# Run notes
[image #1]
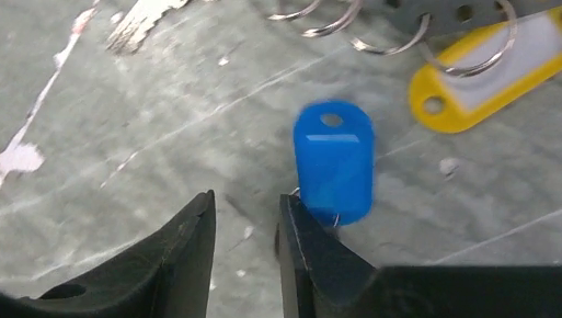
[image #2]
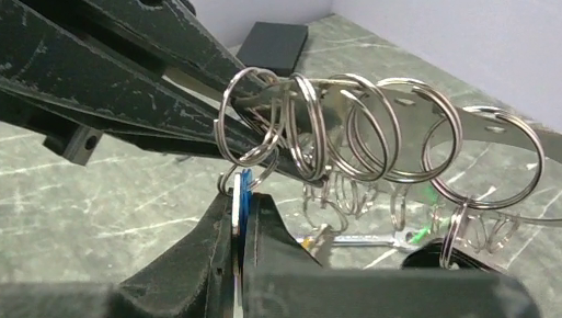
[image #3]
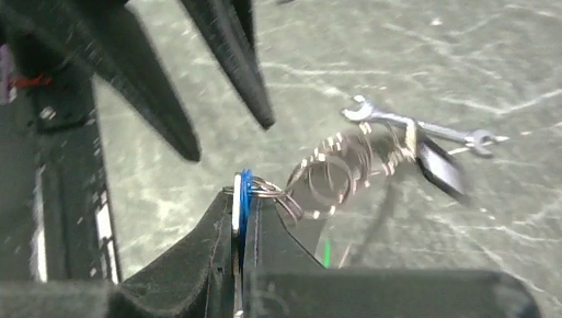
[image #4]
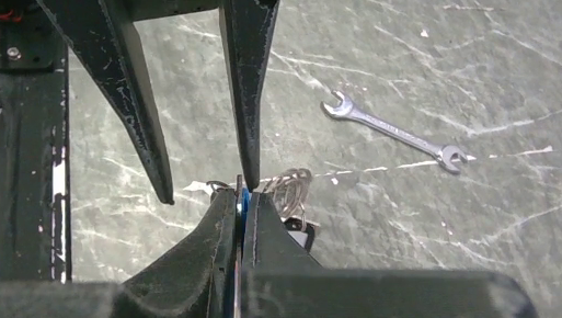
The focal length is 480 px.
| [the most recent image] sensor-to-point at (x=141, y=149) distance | 0.168 metres |
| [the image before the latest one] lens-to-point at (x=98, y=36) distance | 0.149 metres |
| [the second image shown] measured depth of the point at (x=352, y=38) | 0.874 metres |
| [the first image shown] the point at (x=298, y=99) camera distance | 0.145 metres |
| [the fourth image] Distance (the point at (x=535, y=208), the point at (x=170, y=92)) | 0.419 metres |
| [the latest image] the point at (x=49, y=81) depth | 0.465 metres |
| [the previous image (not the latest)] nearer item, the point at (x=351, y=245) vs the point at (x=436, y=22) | The point at (x=351, y=245) |
